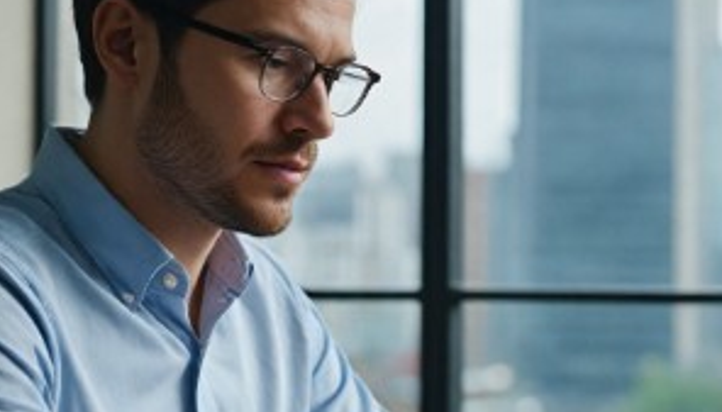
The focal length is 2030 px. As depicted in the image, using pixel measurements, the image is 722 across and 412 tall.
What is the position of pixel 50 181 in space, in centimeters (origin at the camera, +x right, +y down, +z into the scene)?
(-29, -2, 194)

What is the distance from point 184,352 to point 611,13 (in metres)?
2.18

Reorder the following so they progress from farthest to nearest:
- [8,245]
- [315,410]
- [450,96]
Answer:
[450,96] > [315,410] > [8,245]

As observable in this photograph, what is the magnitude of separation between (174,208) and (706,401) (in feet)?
6.82

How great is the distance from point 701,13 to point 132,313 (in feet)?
7.00

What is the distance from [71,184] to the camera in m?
1.92

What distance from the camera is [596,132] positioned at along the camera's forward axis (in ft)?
12.9

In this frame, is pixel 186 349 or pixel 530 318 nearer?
pixel 186 349

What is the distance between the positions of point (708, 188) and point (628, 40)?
33 cm

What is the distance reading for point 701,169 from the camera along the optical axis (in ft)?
12.6

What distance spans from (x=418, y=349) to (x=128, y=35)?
1.89 meters

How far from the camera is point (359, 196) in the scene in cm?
396

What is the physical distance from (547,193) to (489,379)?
1.32ft

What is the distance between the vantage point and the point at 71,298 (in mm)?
1828

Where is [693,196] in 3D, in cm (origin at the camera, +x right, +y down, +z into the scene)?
(63, -2, 384)

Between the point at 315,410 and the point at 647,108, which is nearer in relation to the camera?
the point at 315,410

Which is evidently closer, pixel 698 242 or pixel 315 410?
pixel 315 410

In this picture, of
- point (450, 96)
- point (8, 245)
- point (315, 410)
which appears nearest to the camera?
point (8, 245)

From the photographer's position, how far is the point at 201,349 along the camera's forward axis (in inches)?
76.1

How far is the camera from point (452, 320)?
12.2ft

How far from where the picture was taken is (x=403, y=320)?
3821mm

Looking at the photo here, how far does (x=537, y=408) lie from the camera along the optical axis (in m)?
3.95

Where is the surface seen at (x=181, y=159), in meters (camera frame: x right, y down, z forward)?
(-0.16, -0.04, 1.89)
